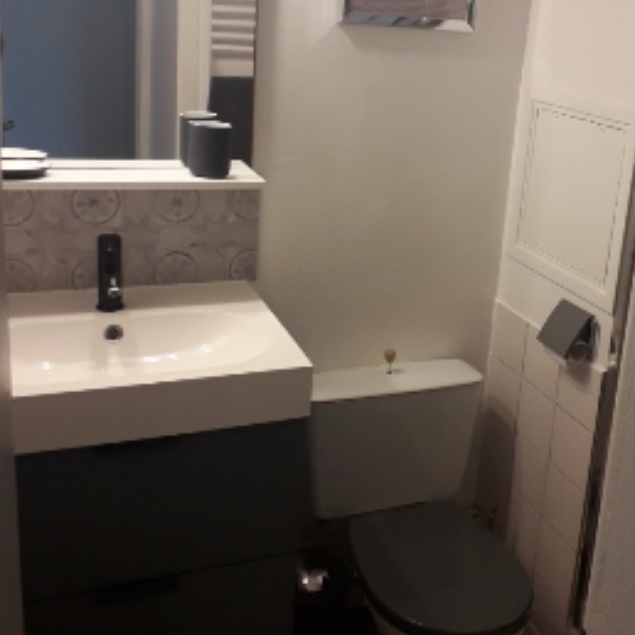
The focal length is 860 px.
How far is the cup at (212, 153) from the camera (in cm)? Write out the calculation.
Edge pixels: (210, 120), (210, 179)
True size ≈ 12.3 cm
Size in the image = 179 − 120 = 59 px
Depth = focal length × true size ÷ size in the image = 860 × 12.3 ÷ 59 = 179.3 cm
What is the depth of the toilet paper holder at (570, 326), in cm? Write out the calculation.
Edge pixels: (540, 327), (593, 358)
True size ≈ 13.9 cm
Size in the image = √((593 − 540)² + (358 − 327)²) = 61 px
Depth = focal length × true size ÷ size in the image = 860 × 13.9 ÷ 61 = 196.0 cm
